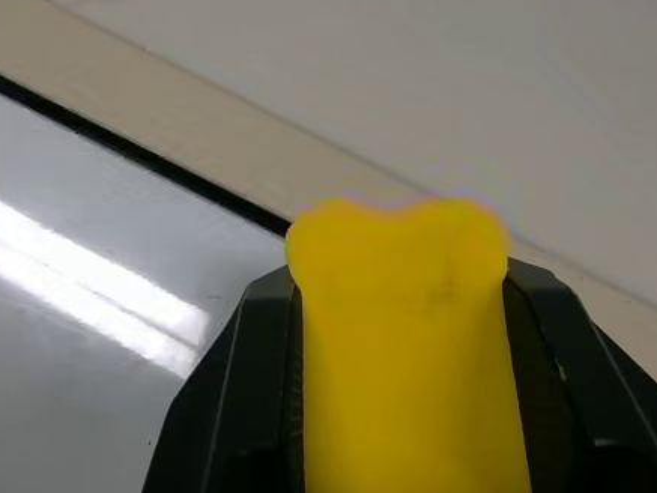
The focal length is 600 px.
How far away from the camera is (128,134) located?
0.409 feet

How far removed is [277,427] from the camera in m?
0.062

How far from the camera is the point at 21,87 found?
127 mm

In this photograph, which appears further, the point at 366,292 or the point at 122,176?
the point at 122,176

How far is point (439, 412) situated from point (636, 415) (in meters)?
0.025

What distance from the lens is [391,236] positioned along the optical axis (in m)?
0.091

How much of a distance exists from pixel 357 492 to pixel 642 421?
0.035m

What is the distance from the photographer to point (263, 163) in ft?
0.414

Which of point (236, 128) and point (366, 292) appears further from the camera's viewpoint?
point (236, 128)

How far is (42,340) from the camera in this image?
11.1 cm

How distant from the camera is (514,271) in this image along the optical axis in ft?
0.297

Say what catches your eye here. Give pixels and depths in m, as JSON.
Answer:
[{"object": "eraser", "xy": [409, 379], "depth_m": 0.083}]

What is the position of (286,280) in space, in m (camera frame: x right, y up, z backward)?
(-0.006, -0.005, -0.089)

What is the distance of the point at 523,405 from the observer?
78 millimetres

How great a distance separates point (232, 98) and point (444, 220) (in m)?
0.063

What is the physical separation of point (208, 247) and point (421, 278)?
1.92 inches

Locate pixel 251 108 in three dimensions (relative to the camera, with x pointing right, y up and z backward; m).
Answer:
(-0.017, 0.031, -0.131)

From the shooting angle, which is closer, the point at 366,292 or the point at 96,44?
the point at 366,292
